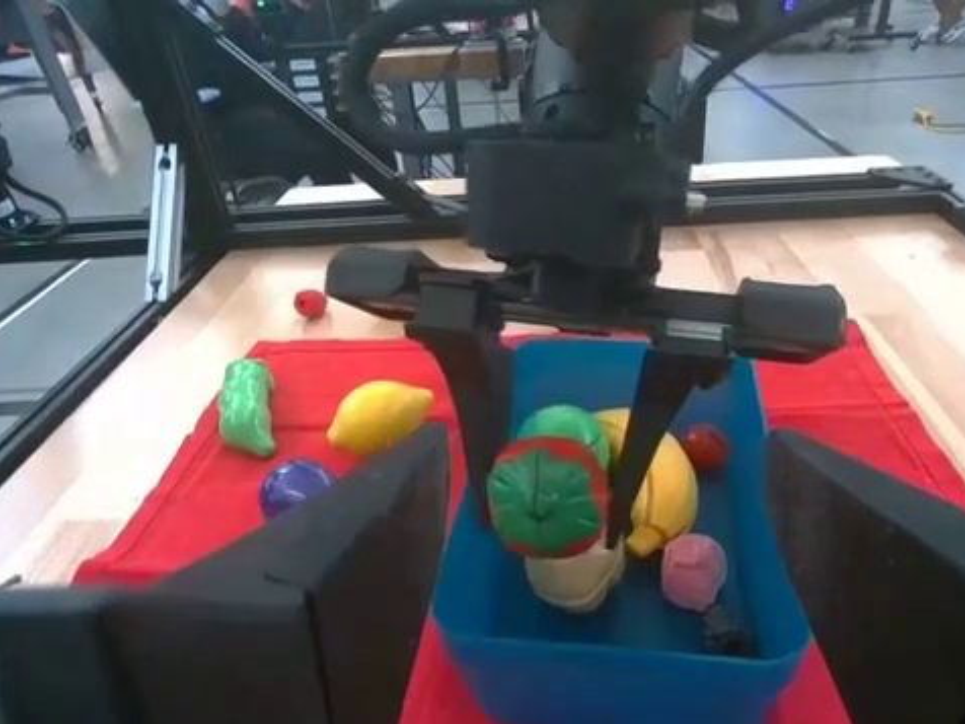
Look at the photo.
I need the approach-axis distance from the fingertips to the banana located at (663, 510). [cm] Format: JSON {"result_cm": 16.3}
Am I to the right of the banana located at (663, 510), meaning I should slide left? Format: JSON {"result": false}
